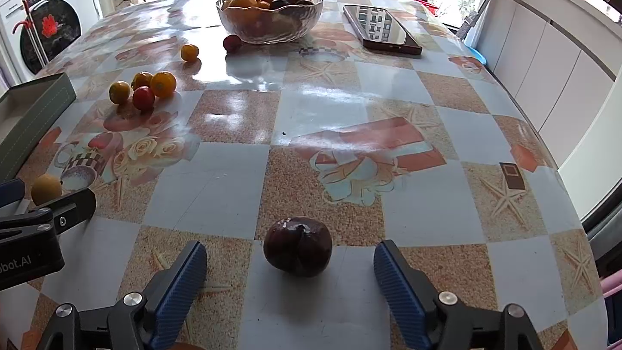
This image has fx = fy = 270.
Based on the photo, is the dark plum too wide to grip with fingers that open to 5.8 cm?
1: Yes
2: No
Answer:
2
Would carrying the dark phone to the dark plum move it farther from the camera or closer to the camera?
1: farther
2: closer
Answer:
2
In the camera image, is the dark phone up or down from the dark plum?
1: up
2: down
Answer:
1
